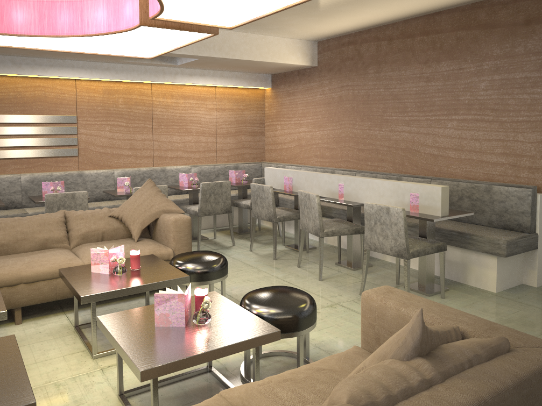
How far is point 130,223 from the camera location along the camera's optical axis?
403 centimetres

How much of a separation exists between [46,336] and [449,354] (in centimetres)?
265

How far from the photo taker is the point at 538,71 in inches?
154

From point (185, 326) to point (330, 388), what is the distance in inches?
31.9

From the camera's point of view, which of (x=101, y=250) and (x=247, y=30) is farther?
(x=247, y=30)

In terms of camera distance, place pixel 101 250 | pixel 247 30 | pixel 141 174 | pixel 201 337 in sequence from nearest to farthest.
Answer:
pixel 201 337 < pixel 101 250 < pixel 247 30 < pixel 141 174

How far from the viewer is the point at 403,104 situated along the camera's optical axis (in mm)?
5094

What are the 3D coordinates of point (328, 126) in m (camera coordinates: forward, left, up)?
(6.16, -0.75, 1.00)

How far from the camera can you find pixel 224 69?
648 centimetres

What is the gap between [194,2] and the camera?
2083mm

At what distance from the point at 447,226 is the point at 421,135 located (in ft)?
3.73

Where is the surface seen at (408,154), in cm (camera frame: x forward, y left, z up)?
(512, -148, 52)

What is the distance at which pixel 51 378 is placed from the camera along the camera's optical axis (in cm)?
265

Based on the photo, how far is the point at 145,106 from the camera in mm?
6290

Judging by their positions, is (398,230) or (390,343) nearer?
(390,343)

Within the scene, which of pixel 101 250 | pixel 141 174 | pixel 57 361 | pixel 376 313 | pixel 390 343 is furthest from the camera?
pixel 141 174

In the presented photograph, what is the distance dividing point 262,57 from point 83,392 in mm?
4307

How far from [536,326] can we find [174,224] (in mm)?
2724

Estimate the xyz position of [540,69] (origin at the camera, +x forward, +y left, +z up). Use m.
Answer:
(3.89, -2.24, 1.11)

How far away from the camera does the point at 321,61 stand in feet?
20.1

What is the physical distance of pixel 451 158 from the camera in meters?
4.68

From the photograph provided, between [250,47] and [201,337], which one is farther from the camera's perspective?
[250,47]

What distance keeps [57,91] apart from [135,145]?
115 centimetres
